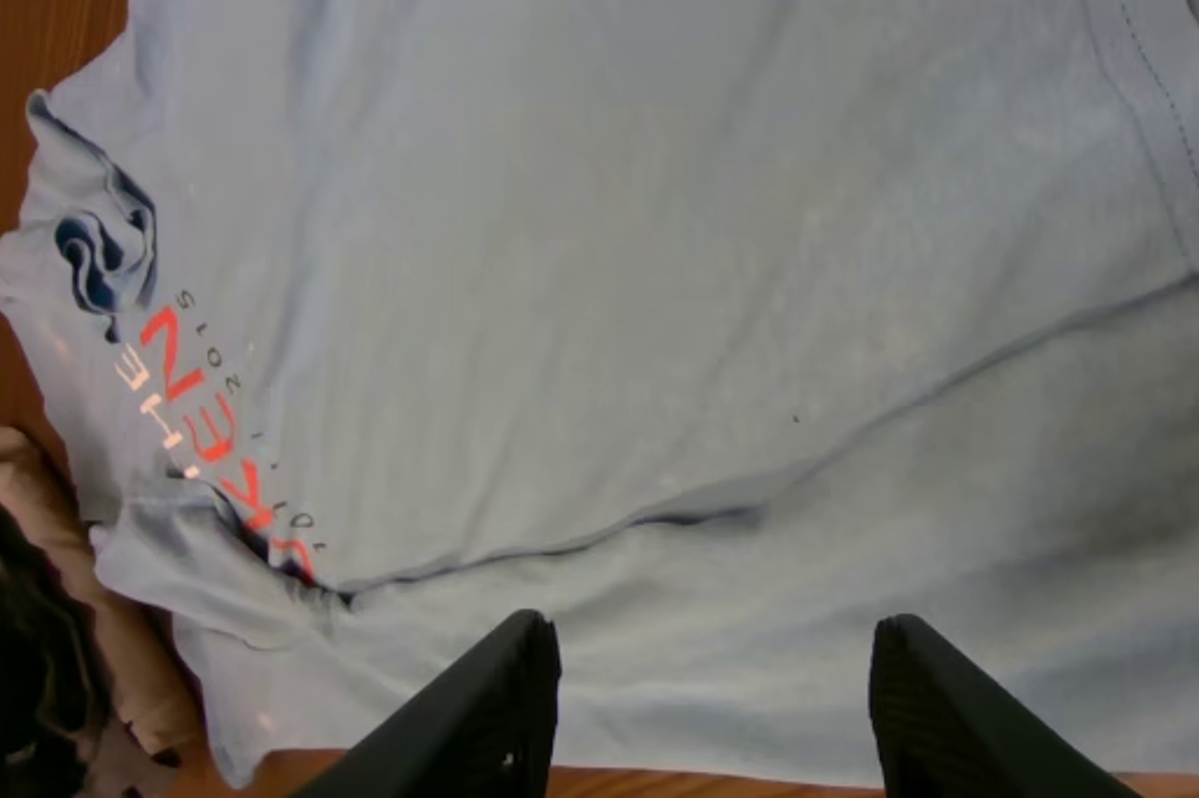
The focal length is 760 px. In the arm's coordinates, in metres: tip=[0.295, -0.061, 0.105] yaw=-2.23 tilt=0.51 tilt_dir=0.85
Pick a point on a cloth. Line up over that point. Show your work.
Cloth: at (742, 309)
Spot straight below the gripper: (941, 361)
Offset right in the picture ≈ -0.056 m
Offset up in the picture ≈ 0.004 m
Picture right, in the arm's axes = (cos(yaw), sin(yaw)) = (cos(-2.23), sin(-2.23)) = (-0.612, -0.790)
Picture up, in the arm's axes = (-sin(yaw), cos(yaw)) = (0.790, -0.612)
Move = offset right × picture right + offset up × picture up = -0.056 × (-0.612, -0.790) + 0.004 × (0.790, -0.612) = (0.037, 0.042) m
New position = tip + move = (0.295, -0.061) + (0.037, 0.042) = (0.332, -0.019) m
Length of the move = √(0.037² + 0.042²) = 0.056 m
Already lined up (within 0.02 m)? 0.056 ≥ 0.02, so no
